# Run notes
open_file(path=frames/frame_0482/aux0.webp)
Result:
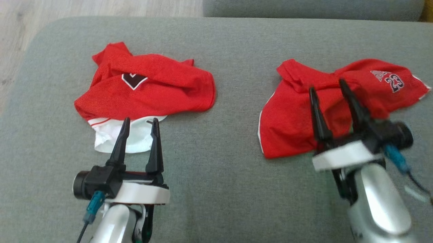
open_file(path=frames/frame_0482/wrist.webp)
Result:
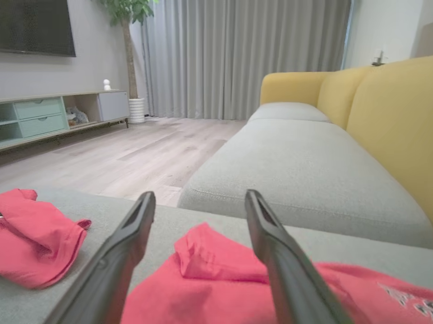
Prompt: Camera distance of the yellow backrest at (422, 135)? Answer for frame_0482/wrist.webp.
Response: 64 cm from the camera.

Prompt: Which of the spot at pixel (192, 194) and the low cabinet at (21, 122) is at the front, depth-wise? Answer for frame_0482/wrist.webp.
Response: Closer: the spot at pixel (192, 194)

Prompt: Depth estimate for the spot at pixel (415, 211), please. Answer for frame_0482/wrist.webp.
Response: Close to 48 cm.

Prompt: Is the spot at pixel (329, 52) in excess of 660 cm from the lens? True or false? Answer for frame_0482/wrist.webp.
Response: false

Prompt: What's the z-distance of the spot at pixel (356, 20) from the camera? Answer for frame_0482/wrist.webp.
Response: It's 263 cm away.

